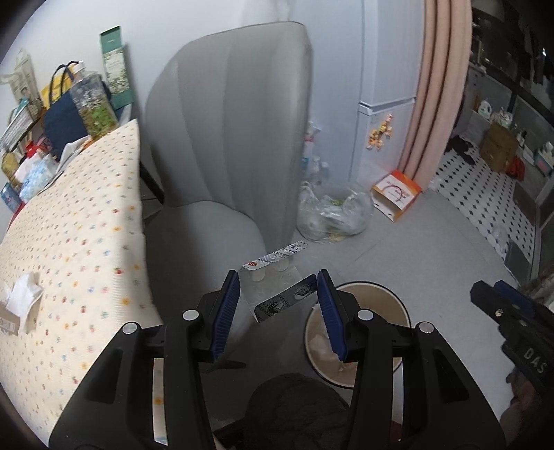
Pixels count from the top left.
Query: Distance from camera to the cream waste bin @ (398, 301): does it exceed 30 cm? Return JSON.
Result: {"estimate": true}
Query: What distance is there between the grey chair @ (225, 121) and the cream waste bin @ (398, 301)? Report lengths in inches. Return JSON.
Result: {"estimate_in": 21.8}
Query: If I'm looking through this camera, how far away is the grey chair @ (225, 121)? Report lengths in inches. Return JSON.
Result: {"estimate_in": 16.6}
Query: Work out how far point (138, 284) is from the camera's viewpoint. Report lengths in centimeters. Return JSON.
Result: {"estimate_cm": 16.2}
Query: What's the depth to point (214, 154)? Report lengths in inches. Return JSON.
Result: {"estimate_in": 19.3}
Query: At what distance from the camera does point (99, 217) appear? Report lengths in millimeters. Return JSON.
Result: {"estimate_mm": 190}
